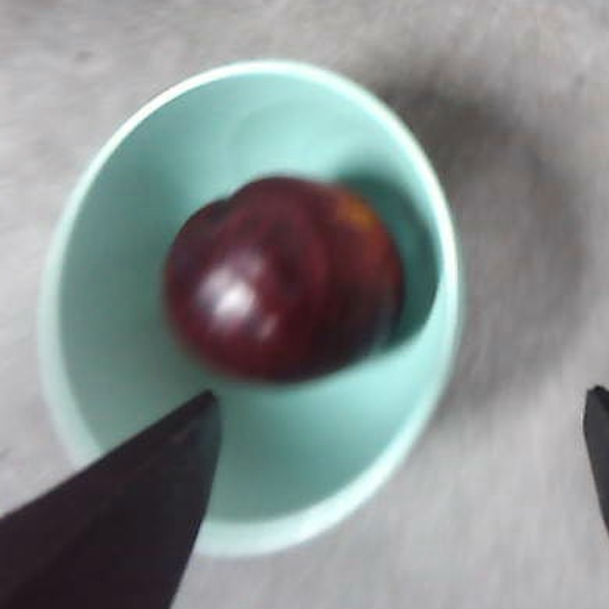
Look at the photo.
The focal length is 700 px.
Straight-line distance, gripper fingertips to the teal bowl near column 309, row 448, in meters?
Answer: approximately 0.081 m
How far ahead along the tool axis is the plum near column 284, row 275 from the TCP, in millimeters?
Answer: approximately 49 mm
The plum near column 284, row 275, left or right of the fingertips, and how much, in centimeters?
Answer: 2.8 cm left
